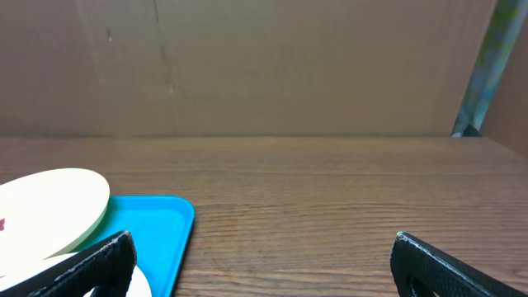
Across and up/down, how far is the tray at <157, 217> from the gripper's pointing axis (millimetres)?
Go 146 mm left and 171 mm down.

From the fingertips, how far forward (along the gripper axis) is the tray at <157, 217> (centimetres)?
22.4 cm more.

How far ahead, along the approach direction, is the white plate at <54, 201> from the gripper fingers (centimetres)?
24.4 cm along the approach axis.

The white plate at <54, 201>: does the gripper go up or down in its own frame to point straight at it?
The gripper should go down.

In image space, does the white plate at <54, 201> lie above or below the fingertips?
The white plate at <54, 201> appears above the fingertips in the photo.

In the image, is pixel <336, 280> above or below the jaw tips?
Pixel <336, 280> appears below the jaw tips in the image.

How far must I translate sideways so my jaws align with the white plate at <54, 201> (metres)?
Best guess: 0.304 m left.

